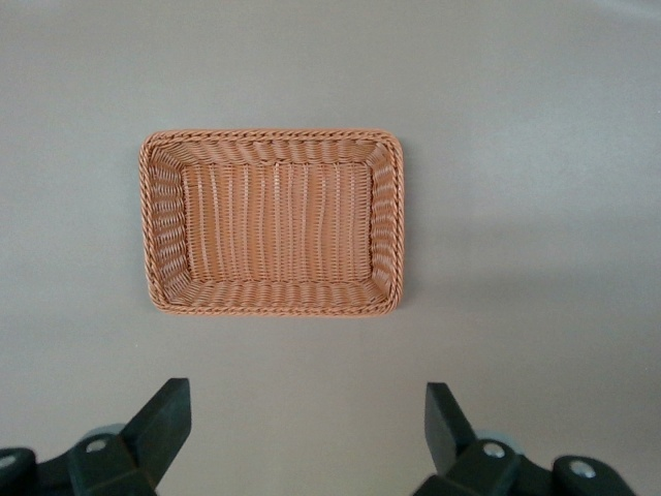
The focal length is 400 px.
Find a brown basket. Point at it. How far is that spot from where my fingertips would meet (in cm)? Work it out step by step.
Where the fingertips would meet: at (308, 403), depth ≈ 16.4 cm
Brown basket: at (266, 221), depth ≈ 58.3 cm
Ahead = object depth - fingertip depth = 58.3 - 16.4 = 41.9 cm
Right of the fingertips ≈ -8.7 cm
Down from the fingertips ≈ -10.7 cm
Distance = √(ahead² + right² + down²) = √(41.9² + (-8.7)² + (-10.7)²) = 44.1 cm
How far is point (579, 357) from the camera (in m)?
0.604
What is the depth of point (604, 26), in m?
0.548
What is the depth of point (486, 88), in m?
0.561
